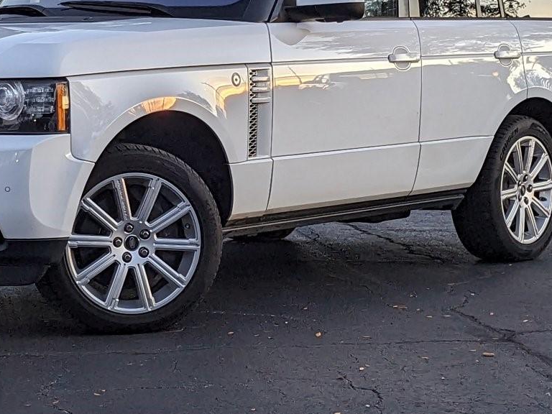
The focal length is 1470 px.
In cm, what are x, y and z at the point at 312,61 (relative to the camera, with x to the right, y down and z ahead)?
(17, -69, 693)

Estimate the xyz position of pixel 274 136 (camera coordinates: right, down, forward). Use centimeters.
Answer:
(-1, -32, 676)

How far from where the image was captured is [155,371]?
225 inches

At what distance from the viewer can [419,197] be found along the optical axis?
780cm

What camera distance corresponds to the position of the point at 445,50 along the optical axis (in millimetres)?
7794

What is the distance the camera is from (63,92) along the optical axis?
5791 mm

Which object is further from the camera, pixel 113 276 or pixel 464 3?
pixel 464 3

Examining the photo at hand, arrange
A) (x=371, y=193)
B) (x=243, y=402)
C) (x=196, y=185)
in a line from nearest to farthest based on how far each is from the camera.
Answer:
(x=243, y=402), (x=196, y=185), (x=371, y=193)

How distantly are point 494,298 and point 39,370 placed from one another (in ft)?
8.76

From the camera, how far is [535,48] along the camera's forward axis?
850 cm

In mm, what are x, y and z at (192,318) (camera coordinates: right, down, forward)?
(-382, 510, 6787)

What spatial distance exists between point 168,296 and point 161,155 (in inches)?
24.0

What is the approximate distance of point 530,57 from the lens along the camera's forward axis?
8442 mm

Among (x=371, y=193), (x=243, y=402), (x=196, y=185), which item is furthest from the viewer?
(x=371, y=193)

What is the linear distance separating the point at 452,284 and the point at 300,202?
4.10 feet

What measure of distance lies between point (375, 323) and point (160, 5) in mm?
1793

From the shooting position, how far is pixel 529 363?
6032 millimetres

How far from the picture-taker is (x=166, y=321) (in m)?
6.37

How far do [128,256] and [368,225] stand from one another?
4.24 m

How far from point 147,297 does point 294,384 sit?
37.9 inches

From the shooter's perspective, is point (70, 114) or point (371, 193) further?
point (371, 193)

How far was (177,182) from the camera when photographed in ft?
20.5

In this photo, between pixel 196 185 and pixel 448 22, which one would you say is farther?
pixel 448 22
